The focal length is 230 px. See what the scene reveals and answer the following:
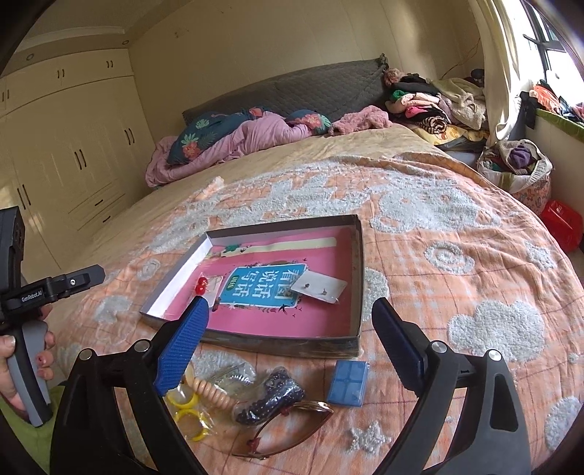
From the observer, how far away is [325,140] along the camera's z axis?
3.995ft

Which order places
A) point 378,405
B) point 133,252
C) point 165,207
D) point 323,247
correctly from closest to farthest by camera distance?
1. point 378,405
2. point 323,247
3. point 133,252
4. point 165,207

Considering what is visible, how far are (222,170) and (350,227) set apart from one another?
1095 mm

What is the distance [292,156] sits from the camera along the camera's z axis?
1025 mm

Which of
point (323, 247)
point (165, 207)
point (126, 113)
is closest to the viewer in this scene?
point (323, 247)

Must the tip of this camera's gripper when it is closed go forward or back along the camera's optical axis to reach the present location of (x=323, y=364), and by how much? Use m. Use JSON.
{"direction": "forward", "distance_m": 0.074}

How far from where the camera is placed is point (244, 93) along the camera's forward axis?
1.832 meters

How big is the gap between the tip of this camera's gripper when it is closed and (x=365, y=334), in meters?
0.131

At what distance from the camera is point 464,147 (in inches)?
42.97

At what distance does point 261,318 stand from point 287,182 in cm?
51.5

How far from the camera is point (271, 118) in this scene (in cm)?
144.9

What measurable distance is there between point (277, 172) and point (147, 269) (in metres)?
0.572

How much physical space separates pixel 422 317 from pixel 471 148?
1.578 metres

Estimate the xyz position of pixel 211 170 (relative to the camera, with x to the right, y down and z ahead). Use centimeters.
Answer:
(-53.2, -47.4, 140.5)

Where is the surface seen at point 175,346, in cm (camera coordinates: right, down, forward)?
(-4.6, 4.3, 7.4)

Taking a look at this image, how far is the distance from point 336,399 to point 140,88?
348.0 centimetres

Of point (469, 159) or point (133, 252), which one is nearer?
point (133, 252)

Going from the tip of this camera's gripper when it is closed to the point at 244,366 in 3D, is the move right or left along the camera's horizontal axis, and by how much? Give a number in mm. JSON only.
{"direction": "left", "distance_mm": 49}

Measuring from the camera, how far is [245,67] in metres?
1.778

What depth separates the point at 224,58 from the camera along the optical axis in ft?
5.709

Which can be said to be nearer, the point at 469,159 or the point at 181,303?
the point at 181,303

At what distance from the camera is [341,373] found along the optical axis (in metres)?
0.172

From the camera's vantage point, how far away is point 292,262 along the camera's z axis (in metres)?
0.348

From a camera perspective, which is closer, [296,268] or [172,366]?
[172,366]

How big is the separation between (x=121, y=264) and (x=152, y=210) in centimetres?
55.0

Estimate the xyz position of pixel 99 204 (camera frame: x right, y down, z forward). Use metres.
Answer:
(-1.992, -0.374, 1.686)

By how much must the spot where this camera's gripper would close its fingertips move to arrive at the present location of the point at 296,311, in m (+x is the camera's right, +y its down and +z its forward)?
(0.007, 0.049, 0.132)
